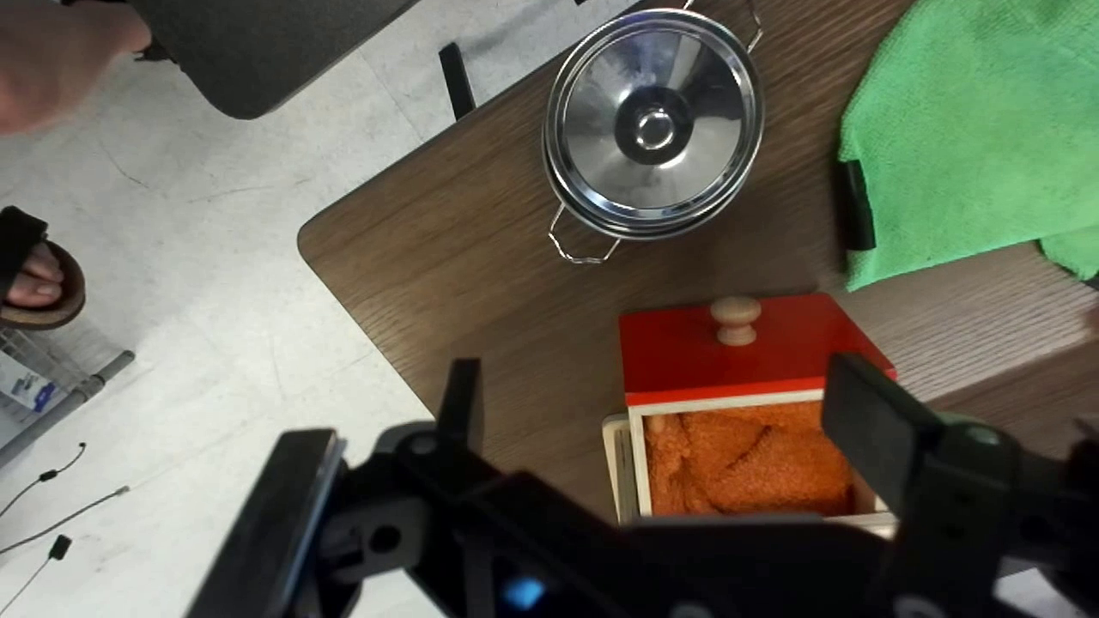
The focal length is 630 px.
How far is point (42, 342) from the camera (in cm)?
128.0
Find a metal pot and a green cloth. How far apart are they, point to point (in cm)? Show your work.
Metal pot: pixel (654, 117), depth: about 29.9 cm
Green cloth: pixel (971, 117), depth: about 28.0 cm
Offset in the image plane: about 13.8 cm
Depth offset = 29.9 - 28.0 = 1.9 cm
Straight-line distance = sqrt(offset in the image plane^2 + depth offset^2) = sqrt(13.8^2 + 1.9^2) = 13.9 cm
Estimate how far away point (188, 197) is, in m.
1.200
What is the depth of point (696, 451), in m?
0.317
